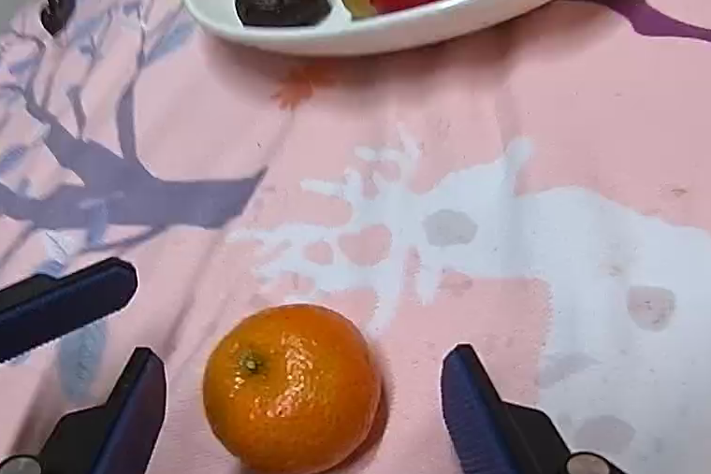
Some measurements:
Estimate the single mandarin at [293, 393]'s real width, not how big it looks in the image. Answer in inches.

1.8 inches

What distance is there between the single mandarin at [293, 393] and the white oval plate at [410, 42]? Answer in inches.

5.2 inches

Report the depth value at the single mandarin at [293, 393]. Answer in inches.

5.0 inches

